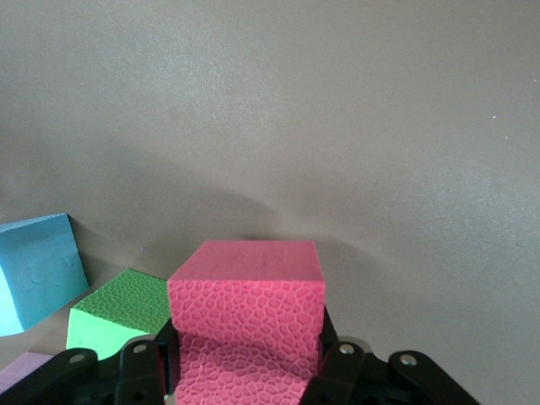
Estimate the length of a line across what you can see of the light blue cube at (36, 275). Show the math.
Physical size ≈ 6.3 cm
Endpoints: (26, 220), (45, 317)
Size in the image = √((45 − 26)² + (317 − 220)²) = 99 px
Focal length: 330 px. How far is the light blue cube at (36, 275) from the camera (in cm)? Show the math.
Distance from the camera = focal length × physical size ÷ size in the image = 330 × 6.3 ÷ 99 = 21.0 cm
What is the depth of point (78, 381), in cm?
9.9
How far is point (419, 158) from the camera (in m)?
0.202
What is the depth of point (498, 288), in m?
0.214
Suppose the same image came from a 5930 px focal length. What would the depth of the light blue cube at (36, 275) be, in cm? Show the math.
Distance from the camera = focal length × physical size ÷ size in the image = 5930 × 6.3 ÷ 99 = 377.4 cm
